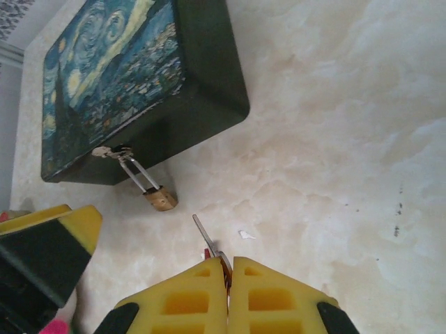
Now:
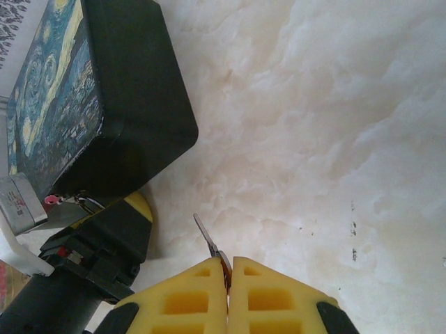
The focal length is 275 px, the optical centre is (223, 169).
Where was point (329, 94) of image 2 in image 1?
[393, 89]
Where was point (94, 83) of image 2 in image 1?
[177, 45]
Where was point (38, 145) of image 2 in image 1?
[89, 98]
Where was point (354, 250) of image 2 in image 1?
[397, 227]
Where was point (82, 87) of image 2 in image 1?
[160, 47]
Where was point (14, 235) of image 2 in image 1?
moved
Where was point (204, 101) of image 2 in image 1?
[260, 80]
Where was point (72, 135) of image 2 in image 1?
[141, 91]
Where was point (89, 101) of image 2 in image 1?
[168, 62]
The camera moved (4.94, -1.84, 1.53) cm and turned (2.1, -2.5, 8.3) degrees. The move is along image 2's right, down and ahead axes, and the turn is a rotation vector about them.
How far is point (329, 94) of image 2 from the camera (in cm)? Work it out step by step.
Match in image 1: (393, 89)
Lens distortion: small
Corrected for the turn = (393, 89) rotated by (-2.1, 2.5, -8.3) degrees = (395, 73)
Disparity in x = 395 - 329 = 66 px
Pixels from centre = 395 - 223 = 172 px
Depth = (focal length * move right - pixels from centre * move ahead) / disparity = (275 * 4.94 - 172 * 1.53) / 66 = (1358.5 - 263.16) / 66 = 1095.34 / 66 = 16.6 cm
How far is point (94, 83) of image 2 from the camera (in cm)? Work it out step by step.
Match in image 1: (177, 45)
Lens distortion: small
Corrected for the turn = (177, 45) rotated by (-2.1, 2.5, -8.3) degrees = (174, 65)
Disparity in x = 174 - 94 = 80 px
Pixels from centre = 174 - 223 = -49 px
Depth = (focal length * move right - pixels from centre * move ahead) / disparity = (275 * 4.94 - (-49) * 1.53) / 80 = (1358.5 - (-74.97)) / 80 = 1433.47 / 80 = 17.9 cm
